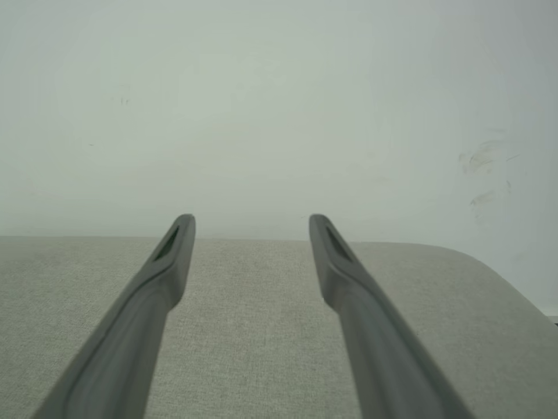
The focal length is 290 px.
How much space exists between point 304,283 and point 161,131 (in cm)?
45.8

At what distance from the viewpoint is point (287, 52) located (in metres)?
0.547

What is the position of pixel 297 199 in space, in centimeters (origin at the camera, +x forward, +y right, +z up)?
(65.1, 4.3, 2.2)

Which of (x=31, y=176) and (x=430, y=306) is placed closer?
(x=430, y=306)

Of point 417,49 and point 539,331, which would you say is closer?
point 539,331

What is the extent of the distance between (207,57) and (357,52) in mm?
291

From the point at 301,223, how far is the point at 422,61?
0.397 m

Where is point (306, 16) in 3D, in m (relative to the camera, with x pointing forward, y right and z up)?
(0.525, 0.051, 0.360)

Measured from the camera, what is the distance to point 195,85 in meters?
0.569

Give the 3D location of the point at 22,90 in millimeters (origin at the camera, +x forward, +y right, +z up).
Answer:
(577, -588, 276)

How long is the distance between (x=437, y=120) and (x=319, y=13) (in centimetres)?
30.7

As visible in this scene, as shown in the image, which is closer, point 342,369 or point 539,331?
point 342,369

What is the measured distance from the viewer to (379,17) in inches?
20.66

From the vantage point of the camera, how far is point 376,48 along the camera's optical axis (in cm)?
54.3

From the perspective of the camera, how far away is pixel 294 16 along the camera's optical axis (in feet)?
1.722

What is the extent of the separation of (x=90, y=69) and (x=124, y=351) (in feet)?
2.315

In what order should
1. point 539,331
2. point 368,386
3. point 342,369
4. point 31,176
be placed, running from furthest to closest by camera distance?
point 31,176 > point 539,331 > point 342,369 > point 368,386

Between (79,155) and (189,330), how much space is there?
0.571 meters

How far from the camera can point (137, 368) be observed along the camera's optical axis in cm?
6.2

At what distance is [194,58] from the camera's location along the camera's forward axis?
55.1 centimetres

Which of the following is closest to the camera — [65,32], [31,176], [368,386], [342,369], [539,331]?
[368,386]

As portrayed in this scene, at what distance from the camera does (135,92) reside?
1.890 feet

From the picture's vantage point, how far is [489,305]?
1.189ft
